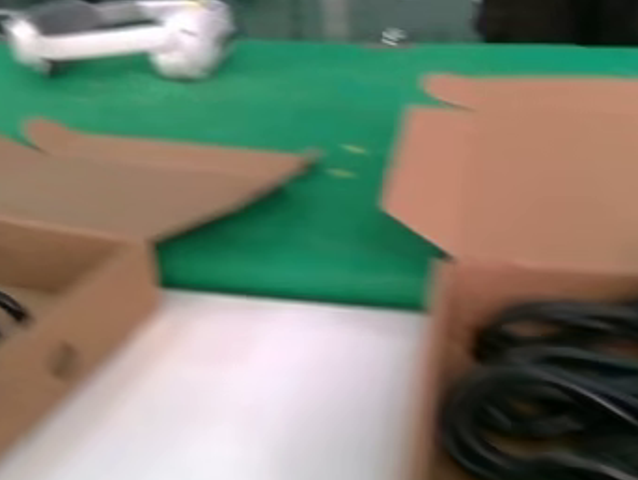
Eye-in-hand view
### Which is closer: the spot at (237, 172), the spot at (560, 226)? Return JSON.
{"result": "spot at (560, 226)"}

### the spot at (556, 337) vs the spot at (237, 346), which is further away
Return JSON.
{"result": "spot at (237, 346)"}

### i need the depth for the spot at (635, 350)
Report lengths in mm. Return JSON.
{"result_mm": 363}

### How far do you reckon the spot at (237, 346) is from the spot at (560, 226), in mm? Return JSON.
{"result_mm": 204}

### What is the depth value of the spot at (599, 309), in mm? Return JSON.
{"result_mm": 370}

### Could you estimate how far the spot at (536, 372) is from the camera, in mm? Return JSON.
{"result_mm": 321}

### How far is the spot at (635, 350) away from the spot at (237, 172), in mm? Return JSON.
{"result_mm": 361}

